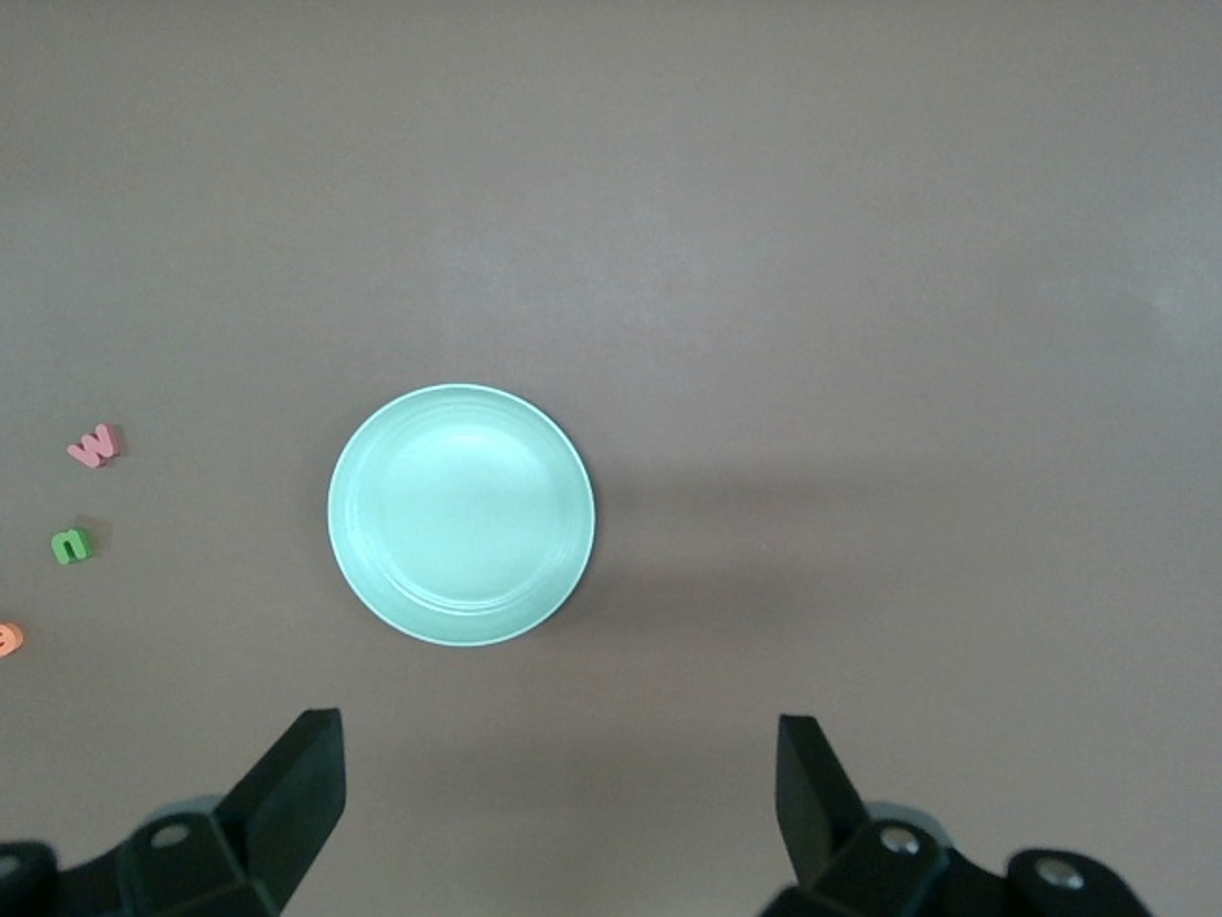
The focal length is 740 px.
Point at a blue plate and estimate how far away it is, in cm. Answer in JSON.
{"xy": [461, 507], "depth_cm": 57.0}
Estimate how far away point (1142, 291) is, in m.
0.553
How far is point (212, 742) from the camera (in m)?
0.599
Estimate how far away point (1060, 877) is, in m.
0.094
